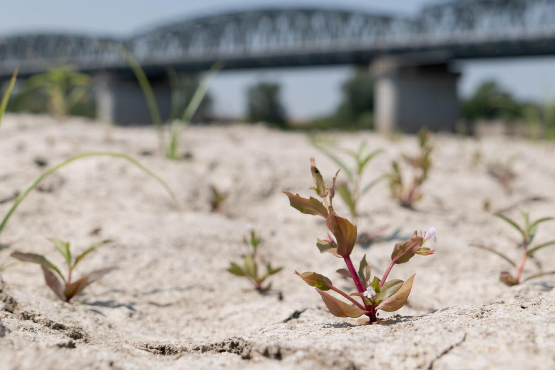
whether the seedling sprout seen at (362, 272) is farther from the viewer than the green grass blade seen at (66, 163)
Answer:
nope
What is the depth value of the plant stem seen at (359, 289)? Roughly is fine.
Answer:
Around 10 inches.
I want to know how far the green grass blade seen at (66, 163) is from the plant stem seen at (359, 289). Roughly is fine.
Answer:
Somewhere around 6 inches.
